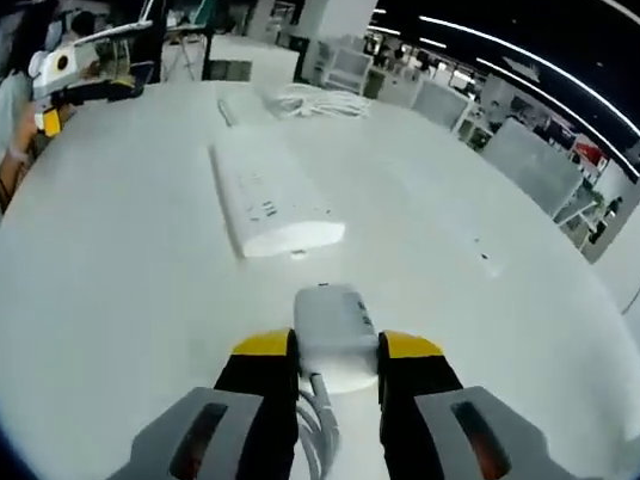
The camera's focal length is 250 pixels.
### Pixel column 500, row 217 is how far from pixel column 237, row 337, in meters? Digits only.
0.483

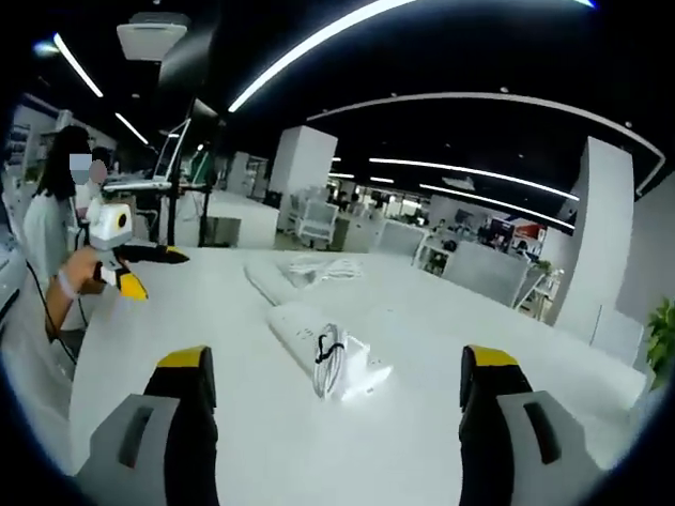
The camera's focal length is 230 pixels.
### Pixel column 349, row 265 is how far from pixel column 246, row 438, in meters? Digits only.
0.538

